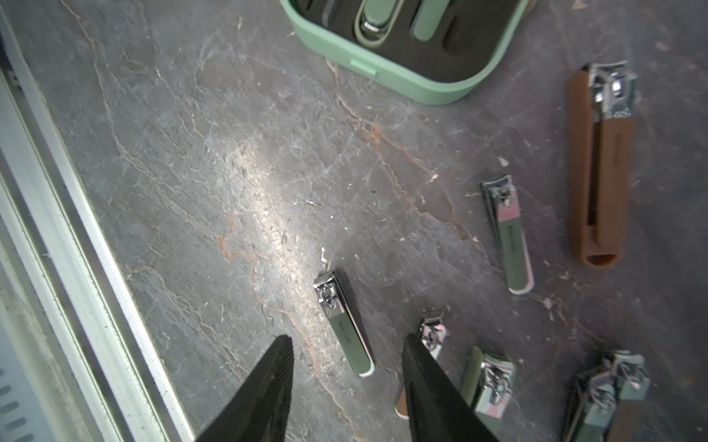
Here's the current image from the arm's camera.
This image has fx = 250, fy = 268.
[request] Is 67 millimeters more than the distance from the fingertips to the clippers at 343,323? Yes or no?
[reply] Yes
